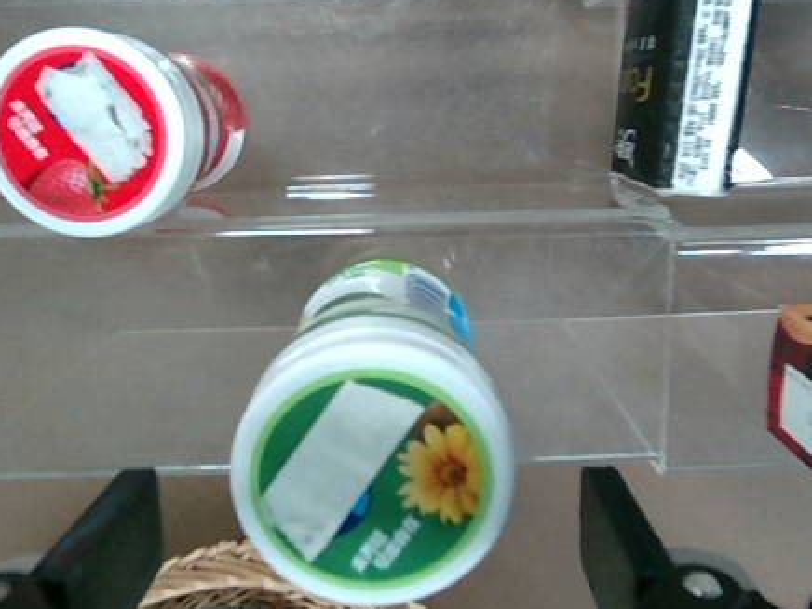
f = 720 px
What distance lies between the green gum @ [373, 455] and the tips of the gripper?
2.5 cm
